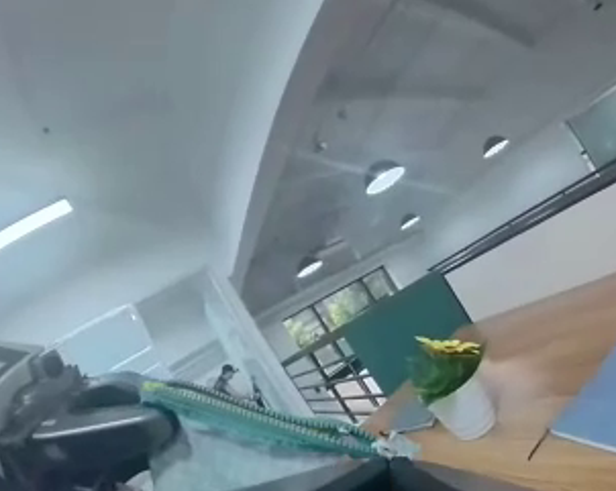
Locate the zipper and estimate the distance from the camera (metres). [245, 422], 0.16 metres
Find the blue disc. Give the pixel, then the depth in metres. Can't see any blue disc
